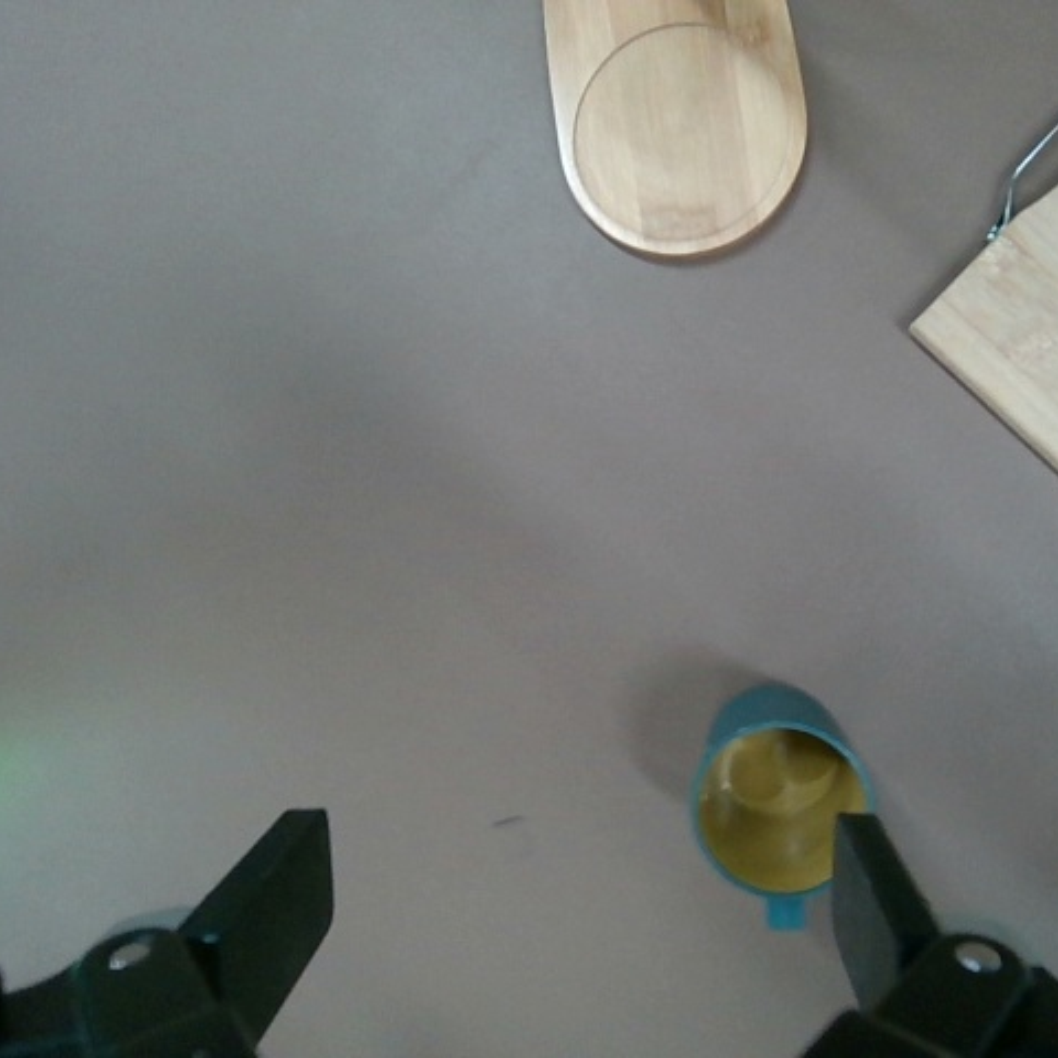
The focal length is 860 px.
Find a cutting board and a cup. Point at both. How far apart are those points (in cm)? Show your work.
Cutting board: pixel (679, 93), depth ≈ 47.4 cm
Cup: pixel (776, 772), depth ≈ 47.7 cm
Difference in the image plane ≈ 38.3 cm
Depth difference = 47.7 − 47.4 = 0.3 cm
Distance = √(difference in the image plane² + depth difference²) = √(38.3² + 0.3²) = 38.3 cm
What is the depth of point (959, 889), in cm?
46.8
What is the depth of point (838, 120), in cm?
47.1
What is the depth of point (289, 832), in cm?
13.9
